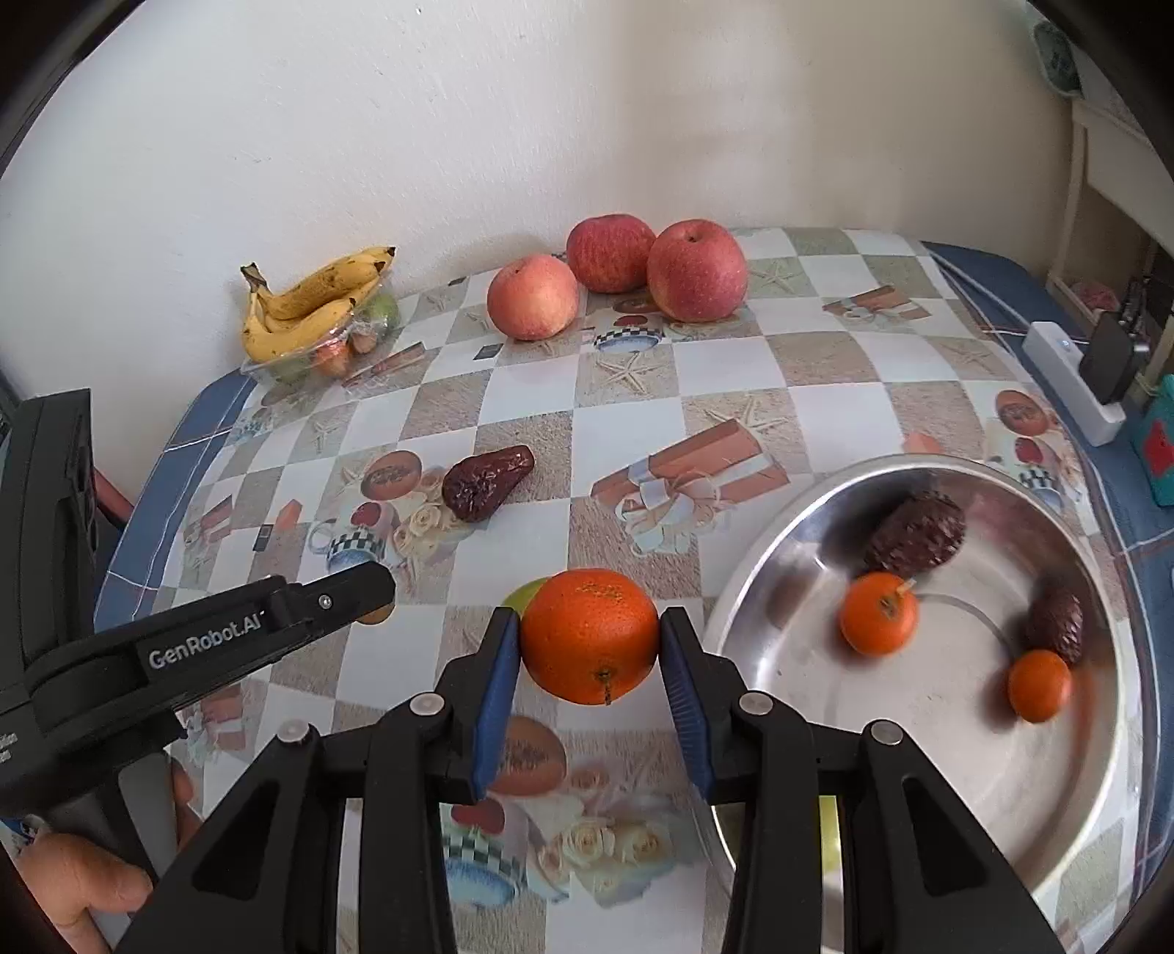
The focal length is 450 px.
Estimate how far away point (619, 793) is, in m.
0.163
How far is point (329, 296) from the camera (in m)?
0.366
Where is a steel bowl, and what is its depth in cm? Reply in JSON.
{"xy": [742, 588], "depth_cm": 16.9}
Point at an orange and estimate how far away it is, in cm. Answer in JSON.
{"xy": [589, 635], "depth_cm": 10.7}
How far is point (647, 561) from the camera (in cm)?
22.1
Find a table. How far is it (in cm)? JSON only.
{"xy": [734, 360], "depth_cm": 27.4}
